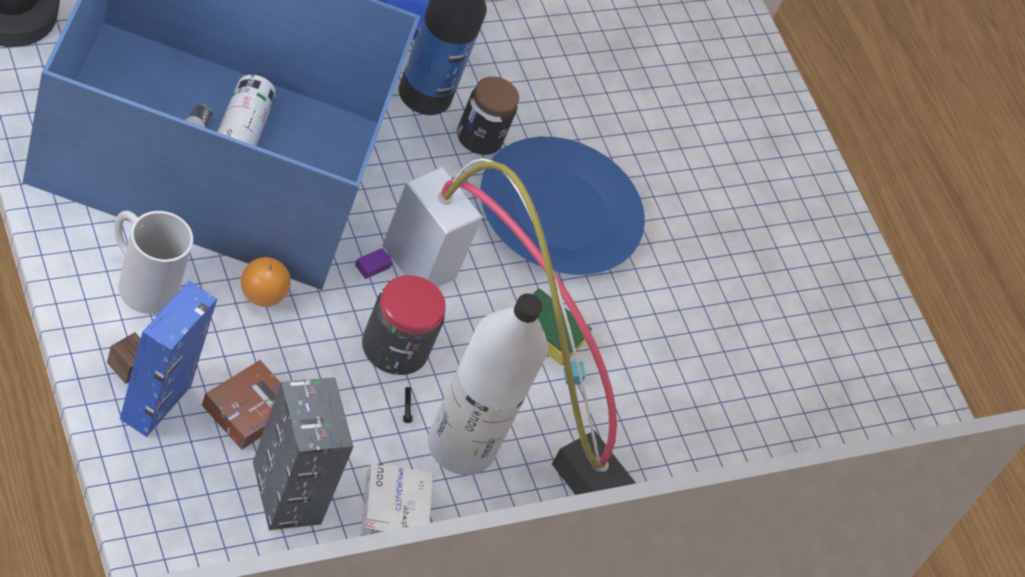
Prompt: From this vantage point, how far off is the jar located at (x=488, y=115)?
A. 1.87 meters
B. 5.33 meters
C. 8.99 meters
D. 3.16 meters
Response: D.

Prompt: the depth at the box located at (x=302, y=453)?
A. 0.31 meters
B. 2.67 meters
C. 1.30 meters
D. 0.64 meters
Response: B.

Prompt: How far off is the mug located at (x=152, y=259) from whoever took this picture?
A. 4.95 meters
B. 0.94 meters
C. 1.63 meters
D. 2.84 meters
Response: D.

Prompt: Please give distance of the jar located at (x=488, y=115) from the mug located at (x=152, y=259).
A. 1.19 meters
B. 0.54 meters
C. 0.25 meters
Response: B.

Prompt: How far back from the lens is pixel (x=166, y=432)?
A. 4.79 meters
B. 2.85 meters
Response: B.

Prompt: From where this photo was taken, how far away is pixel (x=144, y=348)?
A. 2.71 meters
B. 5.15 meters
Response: A.

